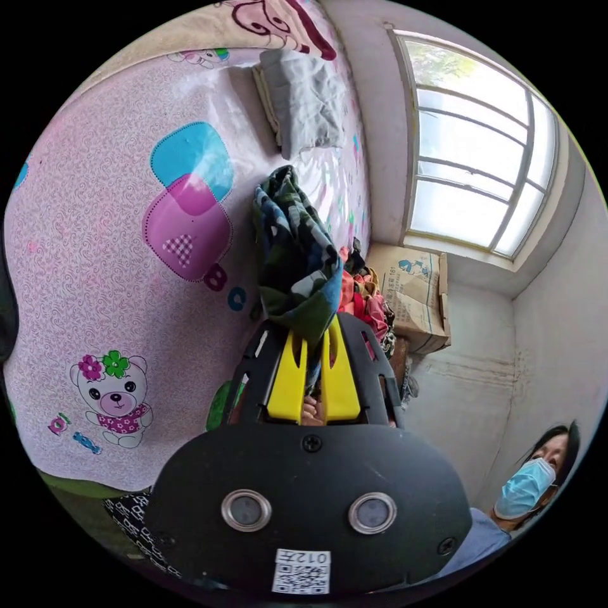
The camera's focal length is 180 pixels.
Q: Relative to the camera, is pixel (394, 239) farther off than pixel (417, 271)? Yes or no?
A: yes
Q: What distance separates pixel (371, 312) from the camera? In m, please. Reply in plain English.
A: Pixel (371, 312) sits about 0.91 metres away.
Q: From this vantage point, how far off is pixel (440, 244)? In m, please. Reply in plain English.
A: About 1.97 metres.
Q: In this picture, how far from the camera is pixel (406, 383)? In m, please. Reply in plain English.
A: Roughly 1.45 metres.
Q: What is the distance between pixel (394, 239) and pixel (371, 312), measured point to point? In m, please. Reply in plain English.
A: The distance is about 1.78 metres.
